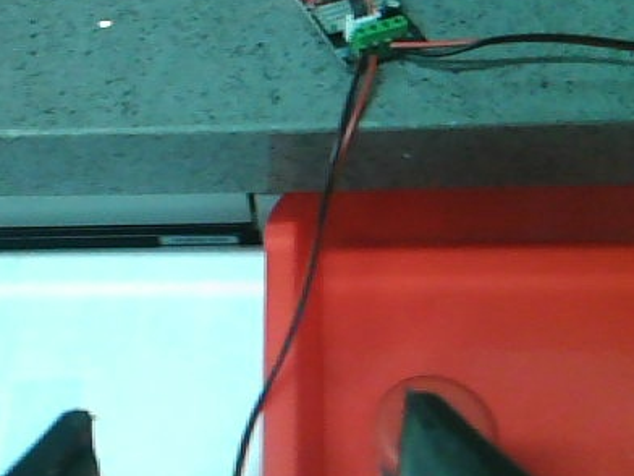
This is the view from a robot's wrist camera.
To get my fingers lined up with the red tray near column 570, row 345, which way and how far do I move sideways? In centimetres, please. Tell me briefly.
That's 13.4 centimeters right.
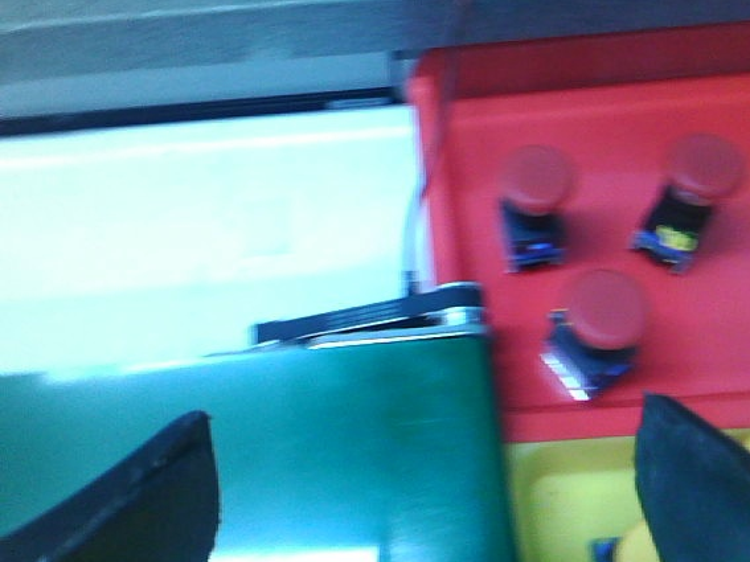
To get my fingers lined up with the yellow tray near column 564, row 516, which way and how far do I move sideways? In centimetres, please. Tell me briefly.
That's 6.6 centimeters right.
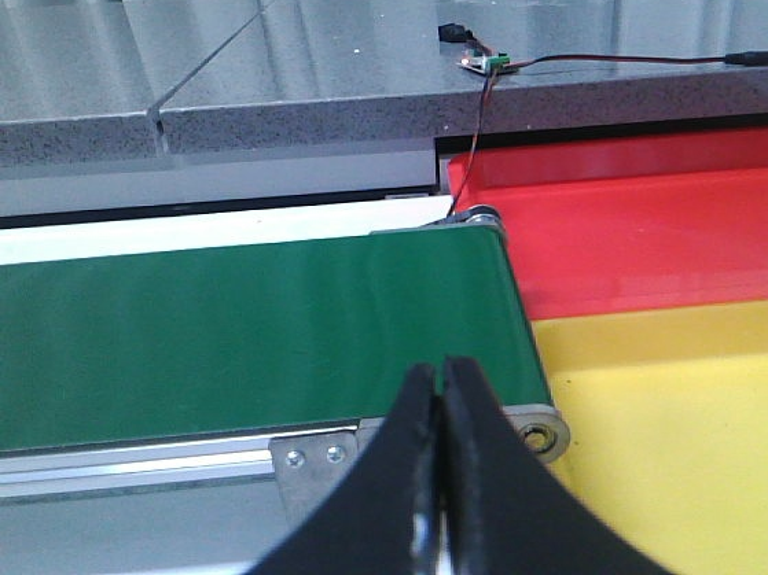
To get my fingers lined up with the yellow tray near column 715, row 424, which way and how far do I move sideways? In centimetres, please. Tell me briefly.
That's 13.4 centimeters right.
